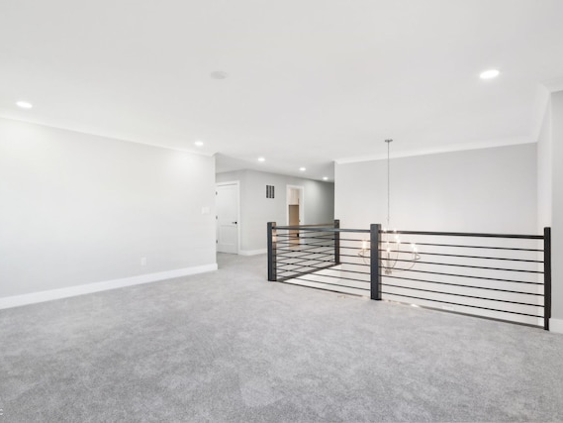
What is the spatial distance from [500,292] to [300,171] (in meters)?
5.39

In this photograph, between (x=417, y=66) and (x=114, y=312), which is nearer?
(x=417, y=66)

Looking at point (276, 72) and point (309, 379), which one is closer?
point (309, 379)

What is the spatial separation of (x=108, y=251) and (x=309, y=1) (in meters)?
4.33

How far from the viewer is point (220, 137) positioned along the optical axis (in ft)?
15.5

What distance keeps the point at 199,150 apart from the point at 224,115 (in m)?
2.08

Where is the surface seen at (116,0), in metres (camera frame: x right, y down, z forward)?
(-0.95, -1.22, 1.69)

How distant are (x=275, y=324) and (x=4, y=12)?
314 cm

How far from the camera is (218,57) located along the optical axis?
236cm

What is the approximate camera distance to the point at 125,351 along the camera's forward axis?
2459mm

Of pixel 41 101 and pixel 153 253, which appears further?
pixel 153 253

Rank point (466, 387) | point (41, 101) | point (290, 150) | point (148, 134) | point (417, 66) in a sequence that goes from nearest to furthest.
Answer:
point (466, 387) → point (417, 66) → point (41, 101) → point (148, 134) → point (290, 150)

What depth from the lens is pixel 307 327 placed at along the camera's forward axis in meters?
2.96

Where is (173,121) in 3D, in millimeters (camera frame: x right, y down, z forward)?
(-1435, -1195, 3911)

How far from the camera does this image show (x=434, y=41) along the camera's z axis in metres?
2.17

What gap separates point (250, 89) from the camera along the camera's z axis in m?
2.96

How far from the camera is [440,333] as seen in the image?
2.81 m

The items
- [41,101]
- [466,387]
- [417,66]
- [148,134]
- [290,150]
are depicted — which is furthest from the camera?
[290,150]

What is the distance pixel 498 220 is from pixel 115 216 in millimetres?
6302

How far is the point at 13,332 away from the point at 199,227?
3216 millimetres

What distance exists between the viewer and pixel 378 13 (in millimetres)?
1864

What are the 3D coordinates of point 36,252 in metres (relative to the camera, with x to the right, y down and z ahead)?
(-3.19, 0.53, 3.78)

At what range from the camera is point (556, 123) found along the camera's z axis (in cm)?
286
